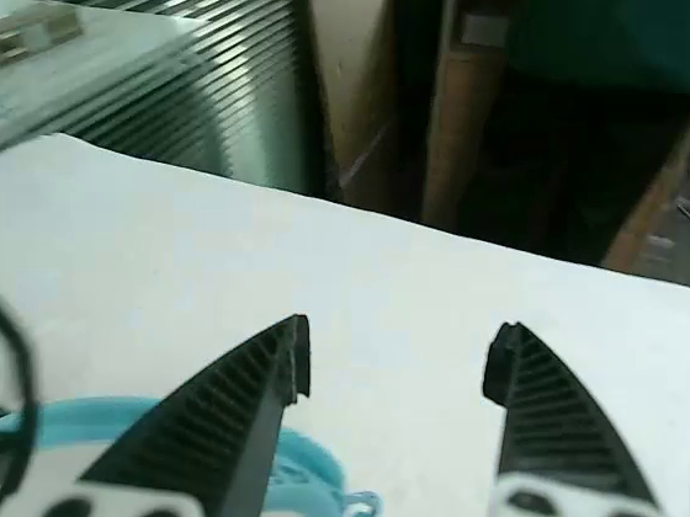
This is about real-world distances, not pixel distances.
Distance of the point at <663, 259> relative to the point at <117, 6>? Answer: 58.1 inches
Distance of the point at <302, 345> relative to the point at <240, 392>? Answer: 1.1 inches
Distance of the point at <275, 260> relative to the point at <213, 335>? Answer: 3.8 inches
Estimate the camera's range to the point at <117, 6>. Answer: 35.3 inches
